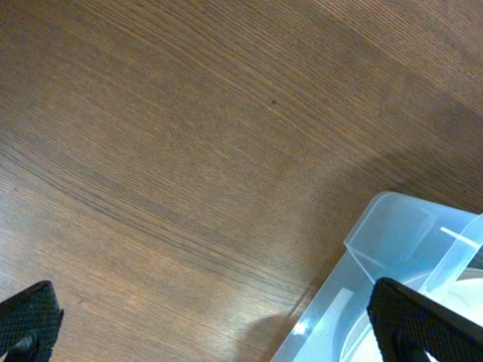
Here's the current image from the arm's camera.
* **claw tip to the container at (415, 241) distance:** 21.8 centimeters
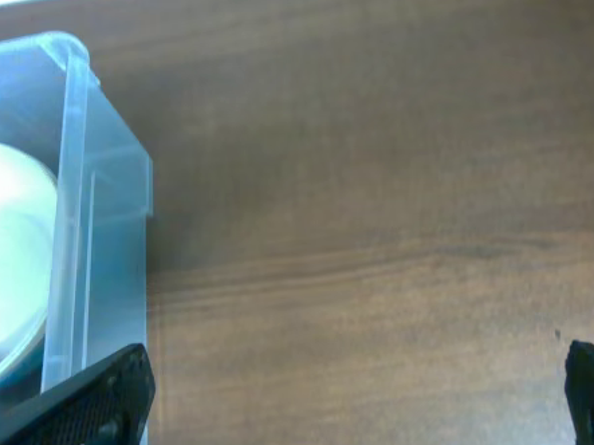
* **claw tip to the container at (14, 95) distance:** 39.0 centimeters
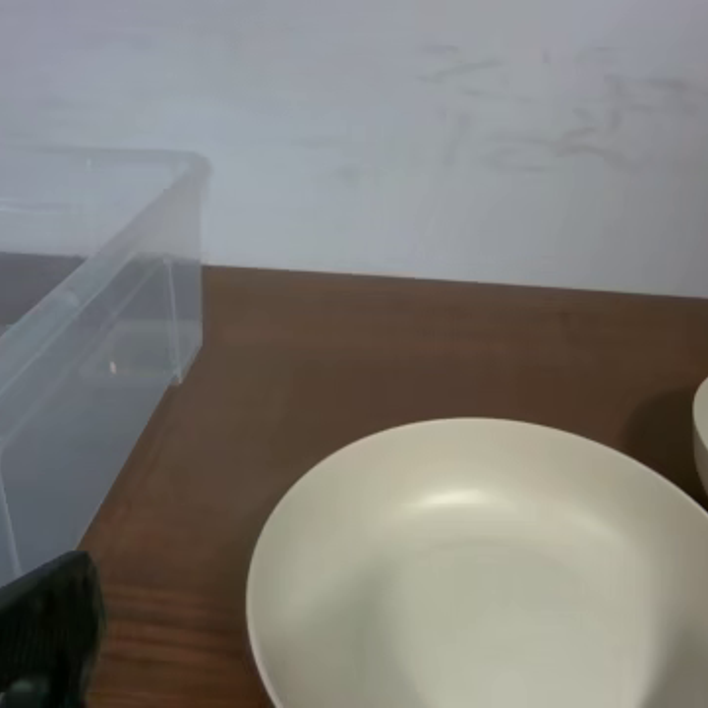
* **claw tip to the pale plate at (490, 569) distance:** 23.3 centimeters
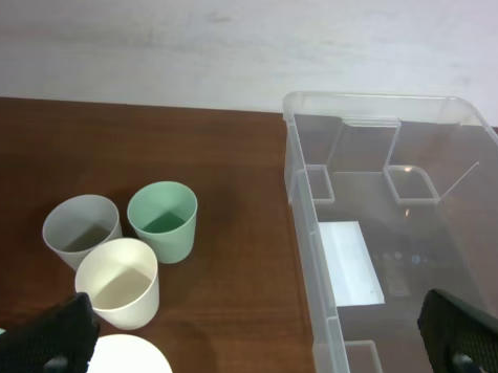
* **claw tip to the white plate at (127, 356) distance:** 29.3 centimeters
